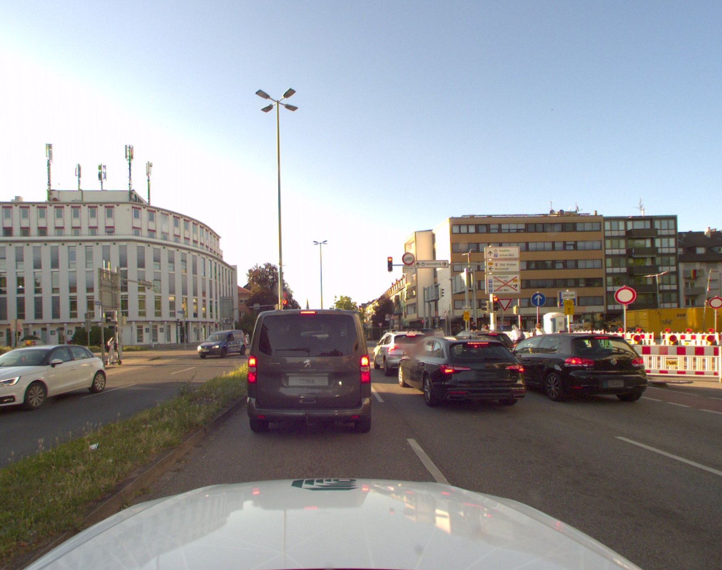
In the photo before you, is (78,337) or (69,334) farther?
(69,334)

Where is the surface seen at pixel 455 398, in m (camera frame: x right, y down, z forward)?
(1.70, 2.10, 7.37)

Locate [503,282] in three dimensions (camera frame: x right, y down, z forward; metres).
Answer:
(7.79, -0.01, 23.29)

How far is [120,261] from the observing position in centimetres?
5464

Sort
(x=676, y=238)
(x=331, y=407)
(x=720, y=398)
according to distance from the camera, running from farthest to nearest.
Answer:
(x=676, y=238), (x=720, y=398), (x=331, y=407)

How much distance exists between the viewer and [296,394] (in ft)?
17.7

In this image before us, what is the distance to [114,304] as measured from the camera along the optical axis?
2568 cm

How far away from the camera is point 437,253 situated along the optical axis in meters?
67.5

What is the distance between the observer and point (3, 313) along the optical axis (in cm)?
5226

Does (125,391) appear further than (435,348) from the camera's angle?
Yes

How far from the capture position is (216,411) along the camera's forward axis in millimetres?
6518

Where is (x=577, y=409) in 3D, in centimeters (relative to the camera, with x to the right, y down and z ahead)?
(405, 237, 776)

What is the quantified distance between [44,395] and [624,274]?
243ft

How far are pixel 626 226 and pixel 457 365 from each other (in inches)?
2784

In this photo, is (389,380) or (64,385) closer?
(64,385)

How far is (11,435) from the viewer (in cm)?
549

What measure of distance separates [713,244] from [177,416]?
89101mm

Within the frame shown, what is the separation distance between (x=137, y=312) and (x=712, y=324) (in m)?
65.7

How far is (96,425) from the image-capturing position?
239 inches

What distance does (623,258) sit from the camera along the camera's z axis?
65.8m

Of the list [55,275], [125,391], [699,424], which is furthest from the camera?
[55,275]

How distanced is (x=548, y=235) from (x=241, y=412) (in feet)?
214

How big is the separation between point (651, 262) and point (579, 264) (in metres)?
11.4
